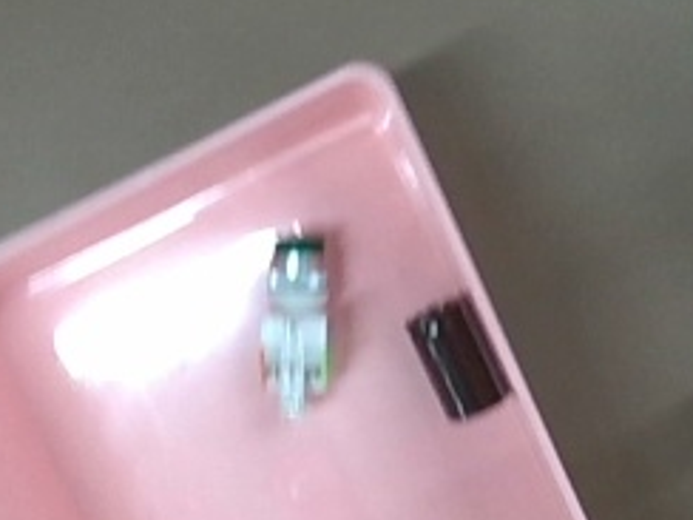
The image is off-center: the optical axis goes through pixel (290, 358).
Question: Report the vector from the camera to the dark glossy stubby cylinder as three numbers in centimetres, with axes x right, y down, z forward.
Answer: [7.8, 0.2, 49.9]

